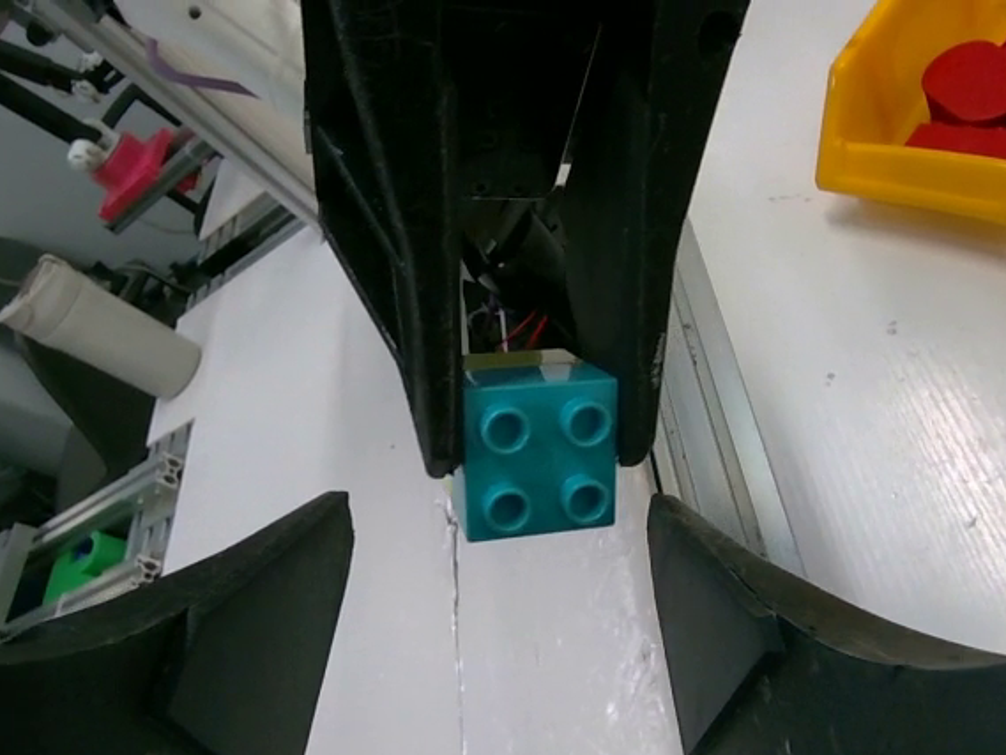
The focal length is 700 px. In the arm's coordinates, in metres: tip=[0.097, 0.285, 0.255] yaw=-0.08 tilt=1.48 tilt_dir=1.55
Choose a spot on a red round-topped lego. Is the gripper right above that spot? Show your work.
Red round-topped lego: at (978, 87)
Spot straight below the gripper: (497, 508)
Error right in the picture ≈ 0.168 m
Error up in the picture ≈ 0.284 m
Picture right, in the arm's axes = (cos(yaw), sin(yaw)) = (cos(-0.08), sin(-0.08)) = (0.997, -0.080)
Picture up, in the arm's axes = (-sin(yaw), cos(yaw)) = (0.080, 0.997)
Move = error right × picture right + error up × picture up = 0.168 × (0.997, -0.080) + 0.284 × (0.080, 0.997) = (0.190, 0.270) m
New position = tip + move = (0.097, 0.285) + (0.190, 0.270) = (0.287, 0.555) m
Distance to move = √(0.190² + 0.270²) = 0.330 m
Lined up (within 0.02 m)? 0.330 ≥ 0.02, so no
